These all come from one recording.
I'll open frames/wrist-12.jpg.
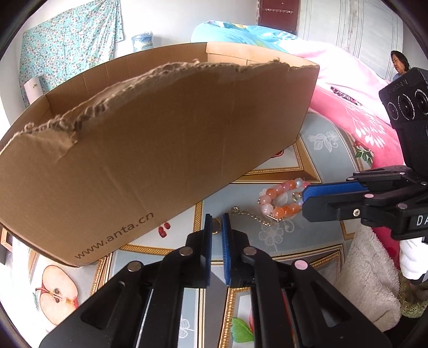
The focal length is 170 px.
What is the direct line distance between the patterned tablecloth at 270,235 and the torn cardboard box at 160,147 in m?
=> approximately 0.108 metres
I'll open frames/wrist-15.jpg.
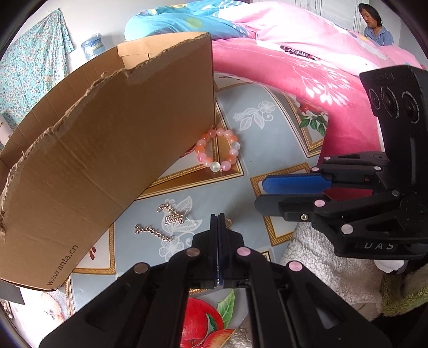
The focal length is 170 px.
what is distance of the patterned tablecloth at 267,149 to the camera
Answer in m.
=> approximately 0.171 metres
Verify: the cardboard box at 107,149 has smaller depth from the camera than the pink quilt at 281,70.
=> yes
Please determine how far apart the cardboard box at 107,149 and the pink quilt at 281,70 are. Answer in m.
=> approximately 0.303 metres
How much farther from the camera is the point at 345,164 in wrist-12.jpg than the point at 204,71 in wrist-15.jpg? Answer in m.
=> 0.053 metres
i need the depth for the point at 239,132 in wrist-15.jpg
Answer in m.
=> approximately 0.187 metres
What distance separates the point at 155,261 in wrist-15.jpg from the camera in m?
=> approximately 0.120 metres
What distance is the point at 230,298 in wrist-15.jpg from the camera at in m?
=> approximately 0.103 metres
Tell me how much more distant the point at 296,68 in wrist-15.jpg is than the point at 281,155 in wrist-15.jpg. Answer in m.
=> approximately 0.067 metres
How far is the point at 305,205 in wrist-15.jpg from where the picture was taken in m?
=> approximately 0.096 metres
